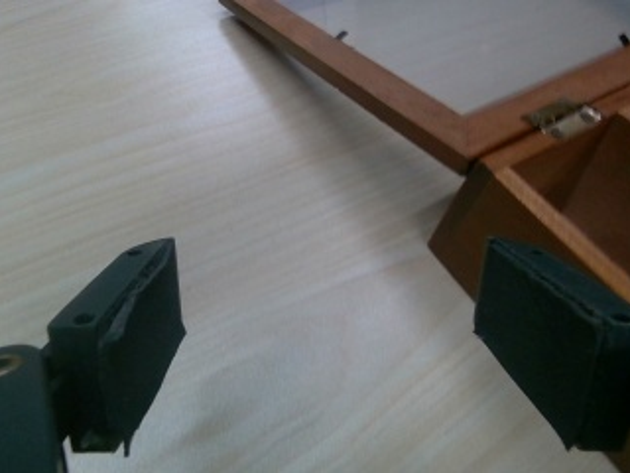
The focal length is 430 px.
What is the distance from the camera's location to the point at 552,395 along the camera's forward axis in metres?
0.077

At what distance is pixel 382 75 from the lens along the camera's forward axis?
17.8 centimetres

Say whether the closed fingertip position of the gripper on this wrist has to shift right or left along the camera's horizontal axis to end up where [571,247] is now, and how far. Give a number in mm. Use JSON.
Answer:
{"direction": "right", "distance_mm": 61}

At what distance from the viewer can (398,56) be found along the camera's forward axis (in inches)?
9.86

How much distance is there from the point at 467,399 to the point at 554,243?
63mm

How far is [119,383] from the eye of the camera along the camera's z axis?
66 millimetres

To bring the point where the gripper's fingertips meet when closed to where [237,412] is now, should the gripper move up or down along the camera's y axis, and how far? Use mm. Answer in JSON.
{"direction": "down", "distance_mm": 50}

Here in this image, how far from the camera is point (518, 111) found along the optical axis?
158 mm

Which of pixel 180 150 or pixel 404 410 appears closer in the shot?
pixel 404 410

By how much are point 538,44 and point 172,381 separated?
28.1cm

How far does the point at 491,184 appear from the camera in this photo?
0.143 m

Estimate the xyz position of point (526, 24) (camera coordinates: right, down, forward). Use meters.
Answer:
(0.135, -0.136, 0.281)

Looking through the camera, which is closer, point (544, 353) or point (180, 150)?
point (544, 353)

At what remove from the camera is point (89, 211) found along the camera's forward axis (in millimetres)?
172

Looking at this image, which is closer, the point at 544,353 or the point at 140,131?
the point at 544,353

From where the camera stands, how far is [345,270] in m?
0.170

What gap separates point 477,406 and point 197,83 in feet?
0.639

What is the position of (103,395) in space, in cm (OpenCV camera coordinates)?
(-3.3, 2.4, 6.3)

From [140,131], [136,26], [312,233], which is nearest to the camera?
[312,233]

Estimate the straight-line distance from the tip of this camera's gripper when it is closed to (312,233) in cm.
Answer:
6.4

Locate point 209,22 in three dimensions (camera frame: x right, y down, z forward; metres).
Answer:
(-0.063, -0.128, 0.251)

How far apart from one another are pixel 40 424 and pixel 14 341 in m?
0.117

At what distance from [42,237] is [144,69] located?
0.358 feet

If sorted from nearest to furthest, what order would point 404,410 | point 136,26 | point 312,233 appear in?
point 404,410
point 312,233
point 136,26

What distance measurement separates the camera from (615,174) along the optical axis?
0.167 m

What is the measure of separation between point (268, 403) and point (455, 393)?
6.4 cm

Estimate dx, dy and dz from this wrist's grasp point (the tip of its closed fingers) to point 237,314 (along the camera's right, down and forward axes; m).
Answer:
(-0.031, 0.021, 0.041)
